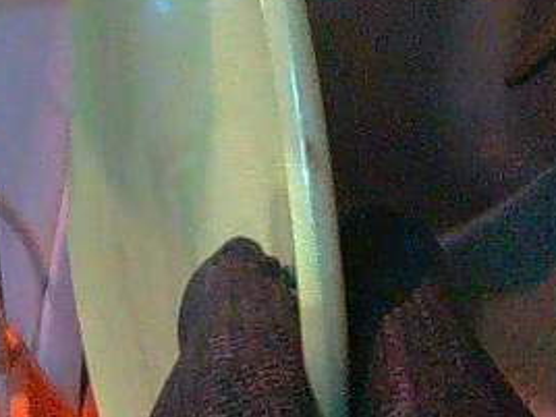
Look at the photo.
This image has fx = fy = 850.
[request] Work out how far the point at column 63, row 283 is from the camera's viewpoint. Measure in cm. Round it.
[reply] 51
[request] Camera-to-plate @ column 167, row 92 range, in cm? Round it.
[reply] 17
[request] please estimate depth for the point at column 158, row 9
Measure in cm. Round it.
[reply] 17
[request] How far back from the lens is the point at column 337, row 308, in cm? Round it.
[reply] 7
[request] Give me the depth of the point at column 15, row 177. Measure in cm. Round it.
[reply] 49
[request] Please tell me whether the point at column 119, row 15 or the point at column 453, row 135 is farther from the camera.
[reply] point at column 453, row 135
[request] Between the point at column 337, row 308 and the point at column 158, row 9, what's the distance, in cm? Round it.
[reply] 11
